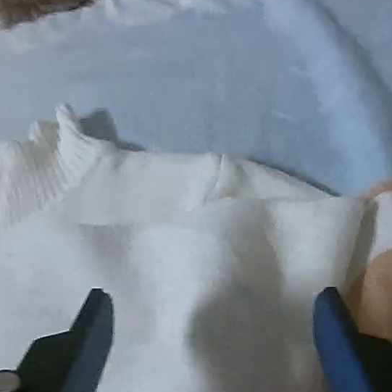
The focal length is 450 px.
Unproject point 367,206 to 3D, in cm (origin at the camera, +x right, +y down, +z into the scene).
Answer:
(6.7, 0.4, 16.7)

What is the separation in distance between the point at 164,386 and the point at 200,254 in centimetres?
4.9

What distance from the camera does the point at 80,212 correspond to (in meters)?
0.209

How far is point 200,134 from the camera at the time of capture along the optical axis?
230 millimetres

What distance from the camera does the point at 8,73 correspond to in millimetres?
338

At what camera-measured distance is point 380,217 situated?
16.6 centimetres

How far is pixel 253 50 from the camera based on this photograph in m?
0.262

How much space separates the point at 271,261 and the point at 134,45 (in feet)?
0.695

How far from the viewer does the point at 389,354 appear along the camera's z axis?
3.29 inches

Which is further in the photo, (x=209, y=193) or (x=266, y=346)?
(x=209, y=193)

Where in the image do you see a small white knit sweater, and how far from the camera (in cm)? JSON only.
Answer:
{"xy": [78, 275], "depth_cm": 17.3}

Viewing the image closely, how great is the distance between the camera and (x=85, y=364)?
9.1cm

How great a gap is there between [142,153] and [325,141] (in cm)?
8.9

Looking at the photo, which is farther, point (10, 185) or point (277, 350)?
point (10, 185)

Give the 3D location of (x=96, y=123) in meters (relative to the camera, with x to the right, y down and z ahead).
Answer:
(-0.060, -0.043, 0.261)

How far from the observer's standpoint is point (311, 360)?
140 mm

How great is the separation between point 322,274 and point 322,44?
0.151 metres

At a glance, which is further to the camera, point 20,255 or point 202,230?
point 20,255
